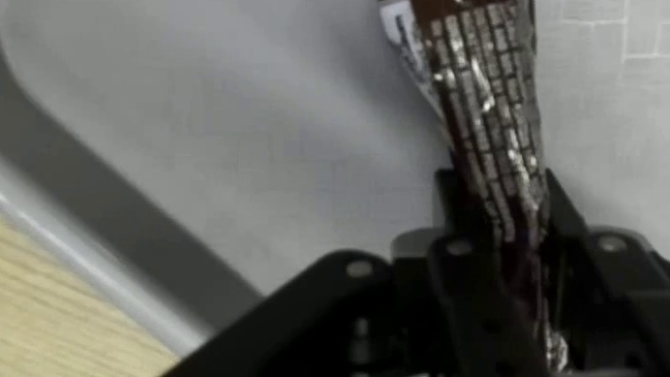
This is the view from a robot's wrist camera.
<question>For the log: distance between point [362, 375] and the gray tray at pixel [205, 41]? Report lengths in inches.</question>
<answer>About 3.7 inches apart.</answer>
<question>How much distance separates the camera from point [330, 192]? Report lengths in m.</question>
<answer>Around 0.186 metres.</answer>
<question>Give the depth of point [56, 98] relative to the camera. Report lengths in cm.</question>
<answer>I'd say 17.8 centimetres.</answer>
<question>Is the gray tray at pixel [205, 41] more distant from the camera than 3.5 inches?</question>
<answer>yes</answer>
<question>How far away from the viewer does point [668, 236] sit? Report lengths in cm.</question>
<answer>19.2 centimetres, roughly.</answer>
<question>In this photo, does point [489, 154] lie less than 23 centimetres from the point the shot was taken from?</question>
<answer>yes</answer>
